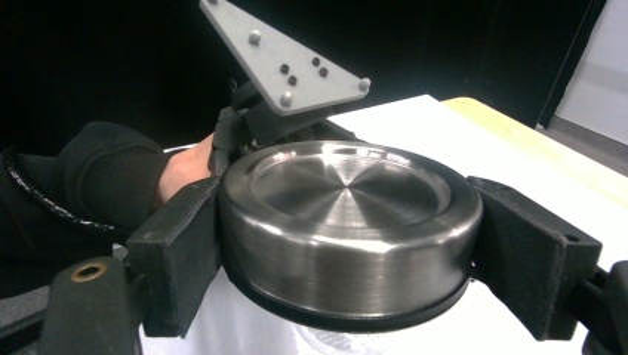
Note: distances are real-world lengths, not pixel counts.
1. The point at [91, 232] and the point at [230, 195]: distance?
0.266 m
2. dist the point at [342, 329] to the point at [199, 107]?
0.904 m
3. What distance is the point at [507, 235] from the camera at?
0.077 m
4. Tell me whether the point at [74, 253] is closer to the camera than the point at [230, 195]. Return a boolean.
False
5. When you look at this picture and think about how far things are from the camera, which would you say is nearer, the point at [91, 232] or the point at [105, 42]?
The point at [91, 232]
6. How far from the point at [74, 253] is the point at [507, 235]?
0.356 m
